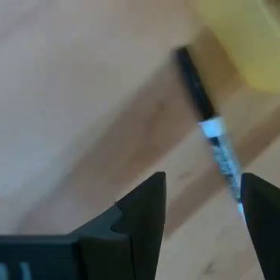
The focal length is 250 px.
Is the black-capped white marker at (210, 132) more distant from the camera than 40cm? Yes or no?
no
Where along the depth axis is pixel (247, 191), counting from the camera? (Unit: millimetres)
~89mm
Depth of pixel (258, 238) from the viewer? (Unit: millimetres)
~80mm
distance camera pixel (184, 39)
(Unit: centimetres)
~15.4cm
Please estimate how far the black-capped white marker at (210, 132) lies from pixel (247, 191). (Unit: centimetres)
~7.4cm
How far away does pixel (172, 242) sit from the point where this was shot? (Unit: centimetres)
~17.2cm
